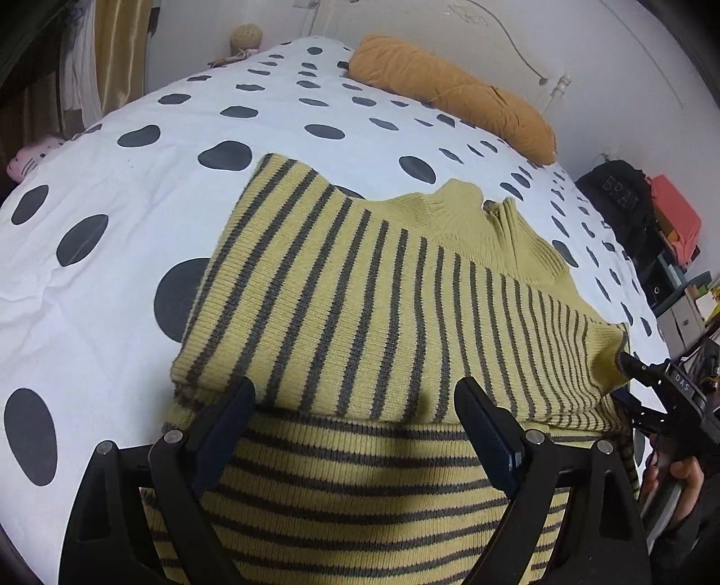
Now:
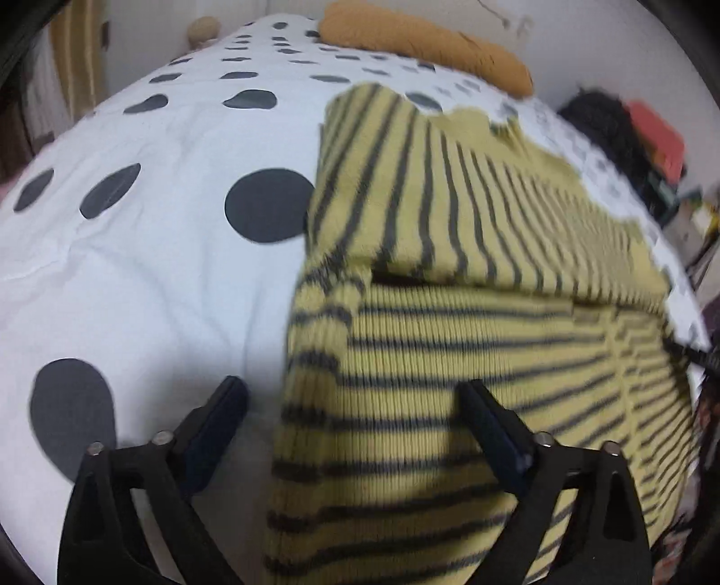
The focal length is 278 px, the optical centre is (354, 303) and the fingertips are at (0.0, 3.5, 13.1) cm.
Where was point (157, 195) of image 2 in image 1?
[108, 261]
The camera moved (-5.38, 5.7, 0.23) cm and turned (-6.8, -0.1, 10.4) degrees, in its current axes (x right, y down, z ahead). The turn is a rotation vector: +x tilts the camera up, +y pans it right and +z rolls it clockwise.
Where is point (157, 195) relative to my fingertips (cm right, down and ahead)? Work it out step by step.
In image 1: (108, 261)
Lens distortion: too large to triangulate
Estimated depth ≈ 13.9 cm
Right of the camera ≈ -13.1 cm
Down from the camera ≈ -7.1 cm
Offset = (right, down, depth) − fingertips = (-13.1, -7.1, 13.9) − (0.0, 3.5, 13.1) = (-13.1, -10.6, 0.8) cm
Between the fingers? no
